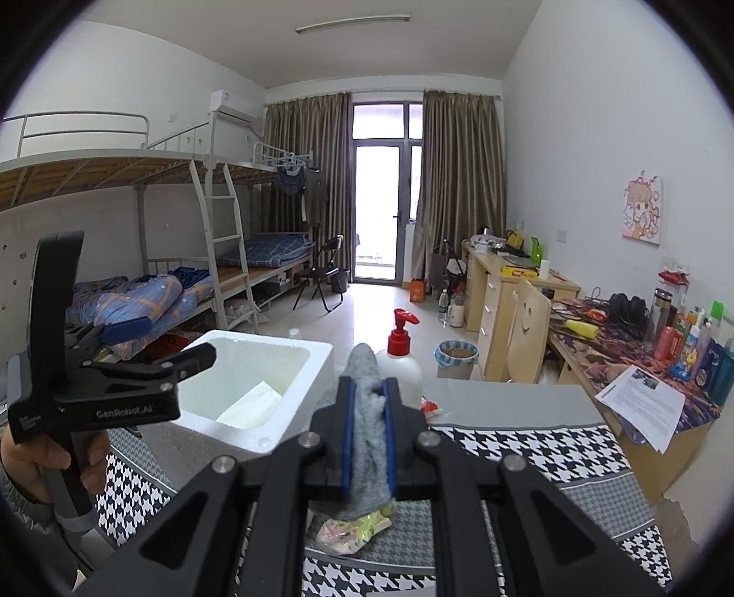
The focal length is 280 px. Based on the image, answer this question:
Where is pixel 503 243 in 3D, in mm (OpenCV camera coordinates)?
(1331, -682, 2483)

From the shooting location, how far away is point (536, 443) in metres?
0.350

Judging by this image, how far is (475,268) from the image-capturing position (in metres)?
2.317

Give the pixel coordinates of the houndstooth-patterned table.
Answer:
[528, 455]

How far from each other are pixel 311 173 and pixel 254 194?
42.85 inches

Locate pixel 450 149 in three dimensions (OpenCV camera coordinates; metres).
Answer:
(1.042, -2.054, 2.989)

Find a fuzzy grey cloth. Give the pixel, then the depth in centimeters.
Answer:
(367, 413), 10.2 centimeters

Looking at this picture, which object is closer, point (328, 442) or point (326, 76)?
point (328, 442)

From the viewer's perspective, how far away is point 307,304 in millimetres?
3116

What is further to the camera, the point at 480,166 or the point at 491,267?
the point at 480,166

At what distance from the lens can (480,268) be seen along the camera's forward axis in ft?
7.448

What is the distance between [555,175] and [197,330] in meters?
3.186

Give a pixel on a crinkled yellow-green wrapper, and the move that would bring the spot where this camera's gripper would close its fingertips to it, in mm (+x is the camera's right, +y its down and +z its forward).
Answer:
[356,528], offset (-12, 180, 92)

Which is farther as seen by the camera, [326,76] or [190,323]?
[326,76]

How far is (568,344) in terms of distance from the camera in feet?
2.181

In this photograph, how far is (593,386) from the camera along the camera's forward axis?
18.37 inches

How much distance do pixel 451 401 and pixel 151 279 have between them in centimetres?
181.0

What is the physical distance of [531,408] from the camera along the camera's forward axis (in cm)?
43.1

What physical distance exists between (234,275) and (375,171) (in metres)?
2.400

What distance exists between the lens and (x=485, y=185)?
3.069 metres
